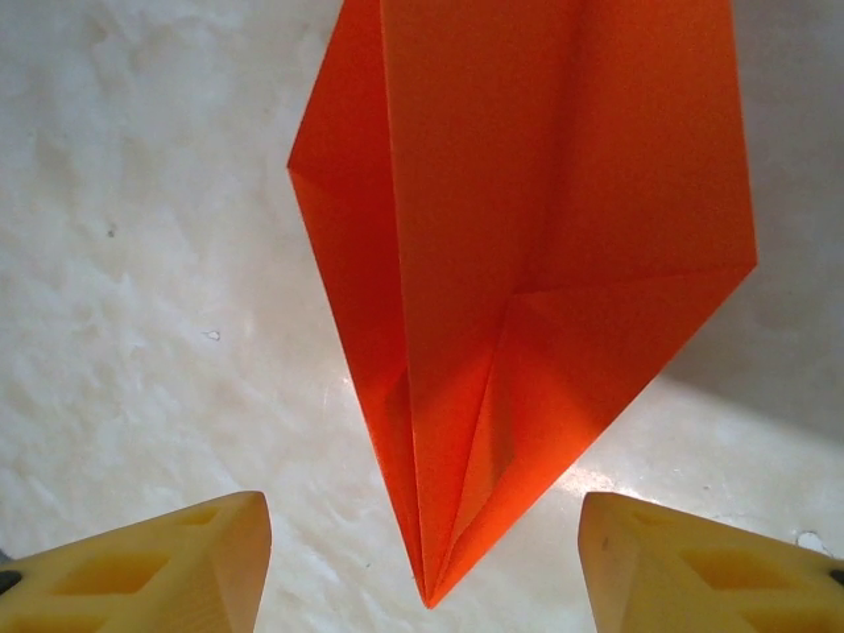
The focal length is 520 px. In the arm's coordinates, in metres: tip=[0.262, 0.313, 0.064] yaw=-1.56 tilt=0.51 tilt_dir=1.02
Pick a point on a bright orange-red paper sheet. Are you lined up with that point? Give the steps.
Bright orange-red paper sheet: pixel (520, 172)
Spot straight below the gripper: (487, 444)
Error right in the picture: about 0.009 m
Error up in the picture: about 0.062 m
Picture right, in the arm's axes = (cos(yaw), sin(yaw)) = (cos(-1.56), sin(-1.56)) = (0.011, -1.000)
Picture up, in the arm's axes = (-sin(yaw), cos(yaw)) = (1.000, 0.011)
Move = error right * picture right + error up * picture up = 0.009 * (0.011, -1.000) + 0.062 * (1.000, 0.011) = (0.062, -0.008) m
New position = tip + move = (0.262, 0.313) + (0.062, -0.008) = (0.324, 0.305) m
Length of the move = sqrt(0.062^2 + (-0.008)^2) = 0.063 m
Lined up (within 0.02 m)? 0.063 >= 0.02, so no
